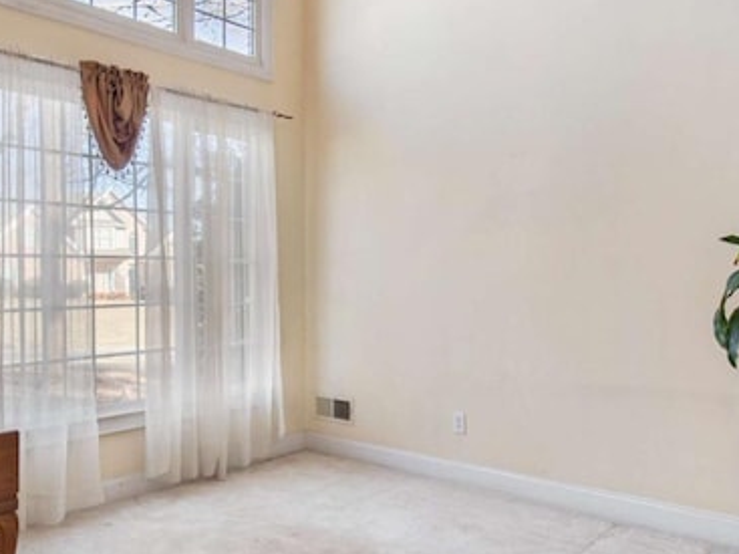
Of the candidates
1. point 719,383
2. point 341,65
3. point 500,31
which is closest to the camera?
point 719,383

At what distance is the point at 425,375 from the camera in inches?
165

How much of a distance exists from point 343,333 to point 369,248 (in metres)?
0.64

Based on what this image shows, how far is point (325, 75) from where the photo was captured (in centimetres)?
469

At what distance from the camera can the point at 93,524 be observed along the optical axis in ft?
10.3

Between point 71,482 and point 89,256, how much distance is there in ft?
3.97

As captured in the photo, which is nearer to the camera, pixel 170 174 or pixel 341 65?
pixel 170 174

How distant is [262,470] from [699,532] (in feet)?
8.02

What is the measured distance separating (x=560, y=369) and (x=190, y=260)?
2.23 metres

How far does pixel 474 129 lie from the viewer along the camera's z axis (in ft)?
13.1

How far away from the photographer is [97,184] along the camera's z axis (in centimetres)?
343

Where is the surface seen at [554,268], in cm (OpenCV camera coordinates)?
(101, -4, 370)

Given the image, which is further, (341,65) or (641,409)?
(341,65)

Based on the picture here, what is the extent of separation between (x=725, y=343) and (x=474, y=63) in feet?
7.04

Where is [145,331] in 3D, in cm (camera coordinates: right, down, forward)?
(-132, 32, 368)

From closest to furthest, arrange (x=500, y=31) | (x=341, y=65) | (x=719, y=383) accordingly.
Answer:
(x=719, y=383), (x=500, y=31), (x=341, y=65)

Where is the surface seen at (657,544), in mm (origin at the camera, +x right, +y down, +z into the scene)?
(1342, 1264, 3171)

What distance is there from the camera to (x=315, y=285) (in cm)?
476

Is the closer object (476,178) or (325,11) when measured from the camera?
(476,178)

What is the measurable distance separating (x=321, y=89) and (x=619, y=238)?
2.34m

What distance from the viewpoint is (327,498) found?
12.0 feet

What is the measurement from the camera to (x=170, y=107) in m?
3.78

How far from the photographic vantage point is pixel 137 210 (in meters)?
3.63
